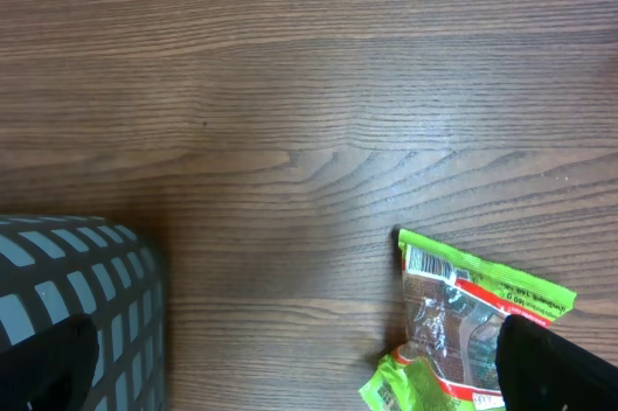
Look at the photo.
- Is the gripper going to be short of the green packet @ (465, 290) even after moving 0.2 m in the direction it points?
- No.
- Left/right offset of the green packet @ (465, 290) with respect to the end effector?
- 0.13 m to the right.
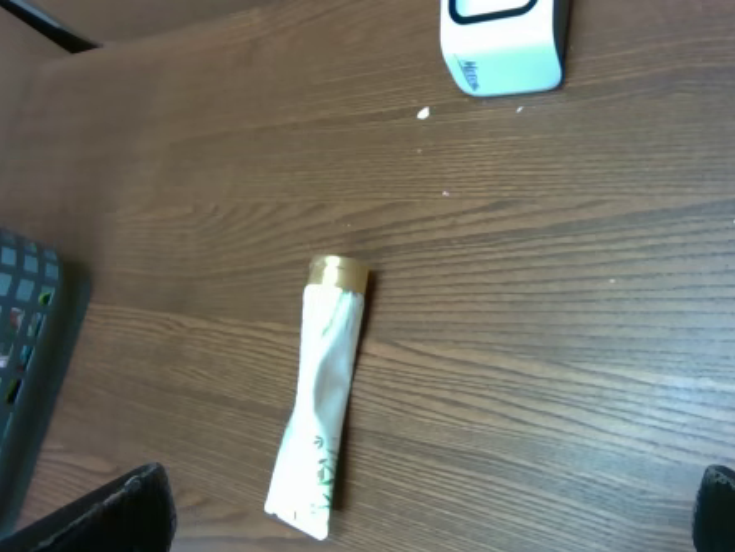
- Is the gripper going to be short of the white tube @ (333, 296) even after moving 0.13 m in the direction it points?
- Yes.
- Left/right offset of the white tube @ (333, 296) with respect to the end effector?
- 0.08 m to the left.
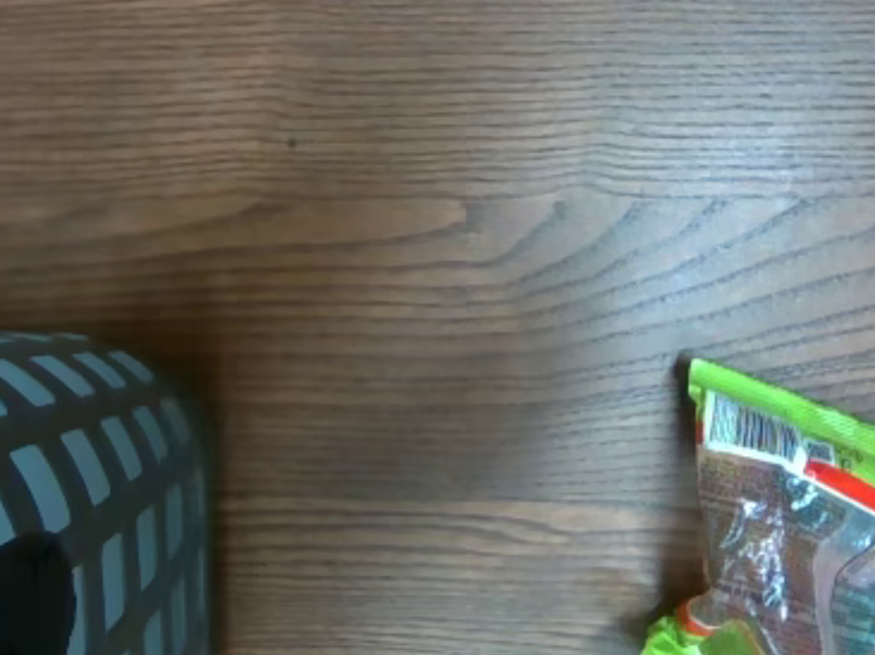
- Is the gripper going to be short of the green packet @ (825, 484) even after moving 0.25 m in the direction it points?
- No.
- Left/right offset of the green packet @ (825, 484) with respect to the end effector?
- 0.13 m to the right.
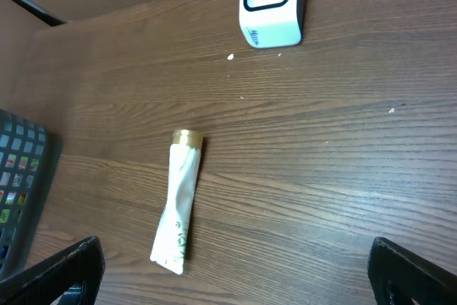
- Is the gripper going to be short of the white tube @ (184, 151) even after moving 0.2 m in the direction it points?
- Yes.
- Left/right offset of the white tube @ (184, 151) with respect to the end effector?
- 0.08 m to the left.
